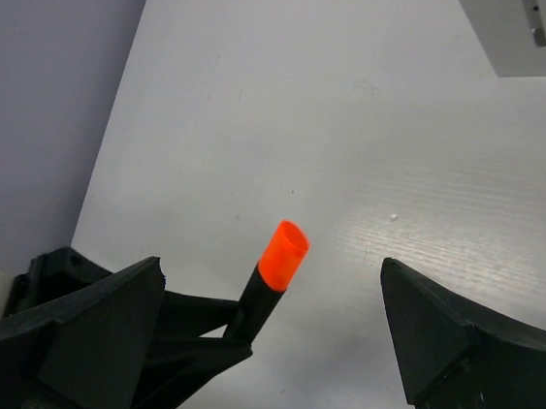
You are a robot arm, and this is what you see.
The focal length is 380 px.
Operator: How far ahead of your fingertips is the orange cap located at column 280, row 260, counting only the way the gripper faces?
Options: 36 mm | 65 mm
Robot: 36 mm
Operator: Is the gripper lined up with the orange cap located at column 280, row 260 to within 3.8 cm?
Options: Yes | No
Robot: No
